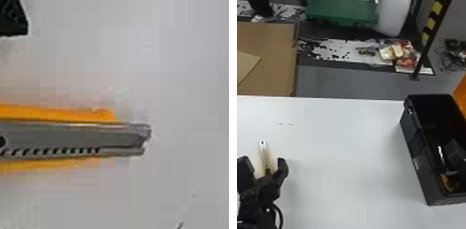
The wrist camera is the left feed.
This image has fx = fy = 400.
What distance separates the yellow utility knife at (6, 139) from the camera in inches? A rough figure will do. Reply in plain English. The yellow utility knife at (6, 139) sits 7 inches from the camera.
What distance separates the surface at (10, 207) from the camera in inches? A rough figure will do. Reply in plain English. The surface at (10, 207) sits 8 inches from the camera.
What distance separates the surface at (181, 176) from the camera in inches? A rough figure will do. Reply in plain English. The surface at (181, 176) sits 12 inches from the camera.
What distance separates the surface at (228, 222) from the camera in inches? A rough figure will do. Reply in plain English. The surface at (228, 222) sits 14 inches from the camera.
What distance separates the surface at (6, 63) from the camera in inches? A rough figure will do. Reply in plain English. The surface at (6, 63) sits 8 inches from the camera.
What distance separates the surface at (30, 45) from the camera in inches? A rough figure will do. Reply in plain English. The surface at (30, 45) sits 8 inches from the camera.
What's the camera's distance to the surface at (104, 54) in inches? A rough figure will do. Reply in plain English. The surface at (104, 54) has a depth from the camera of 9 inches.
